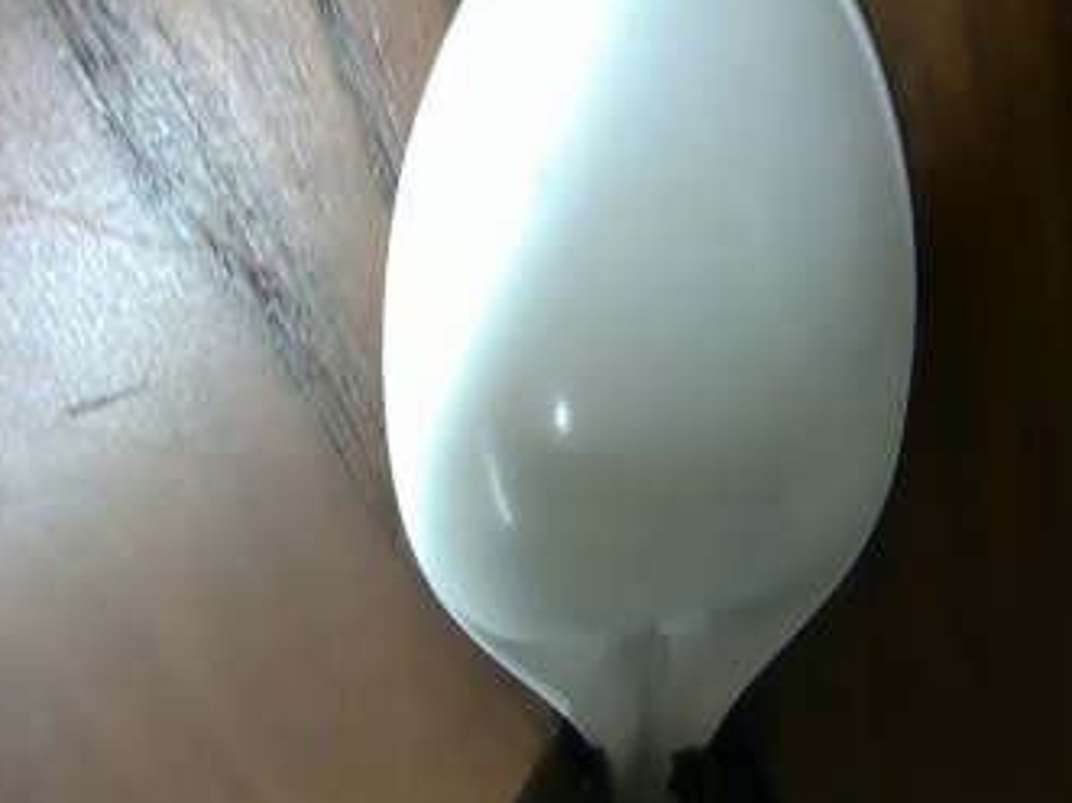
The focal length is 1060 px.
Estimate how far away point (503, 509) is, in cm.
7.9
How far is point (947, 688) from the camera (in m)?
0.091
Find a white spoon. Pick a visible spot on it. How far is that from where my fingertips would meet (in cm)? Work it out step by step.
Where the fingertips would meet: at (623, 788), depth ≈ 9.5 cm
White spoon: at (649, 344), depth ≈ 7.3 cm
Ahead = object depth - fingertip depth = 7.3 - 9.5 = -2.2 cm
Right of the fingertips ≈ 0.2 cm
Down from the fingertips ≈ -3.9 cm
Distance = sqrt(ahead^2 + right^2 + down^2) = sqrt((-2.2)^2 + 0.2^2 + (-3.9)^2) = 4.5 cm
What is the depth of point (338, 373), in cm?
7.7
